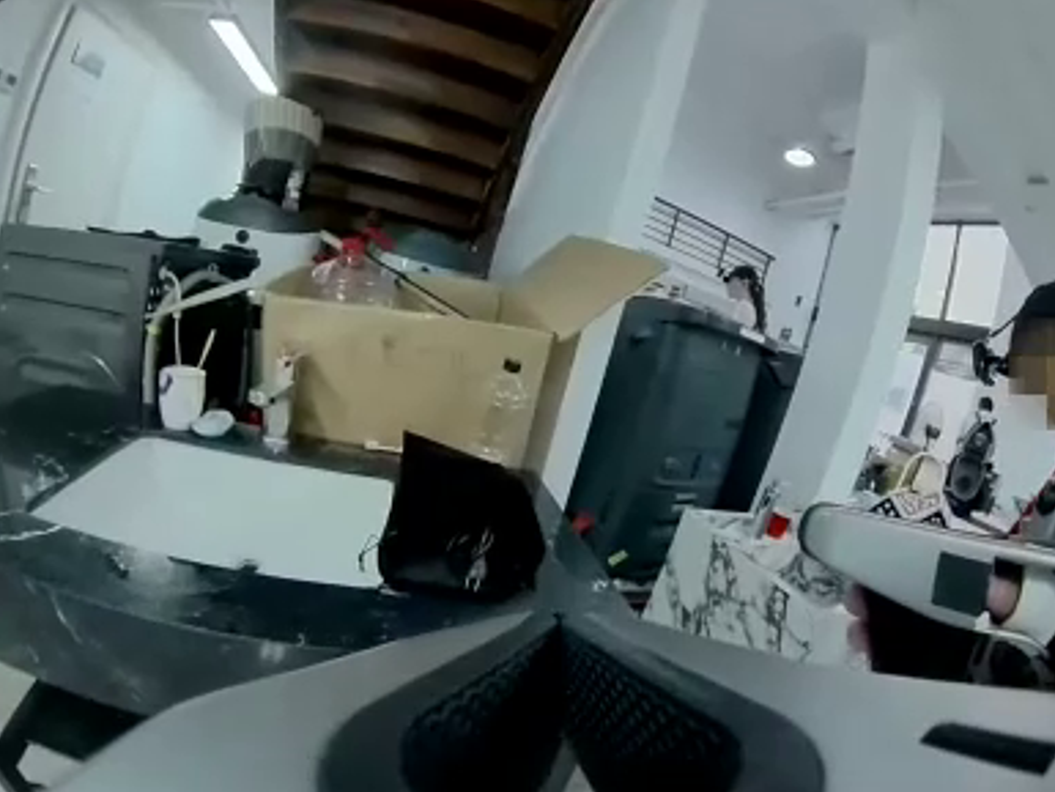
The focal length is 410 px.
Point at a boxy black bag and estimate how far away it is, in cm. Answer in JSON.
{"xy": [461, 519], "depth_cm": 48.2}
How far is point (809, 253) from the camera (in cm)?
602.3
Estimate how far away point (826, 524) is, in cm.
14.1
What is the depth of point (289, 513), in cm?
47.8
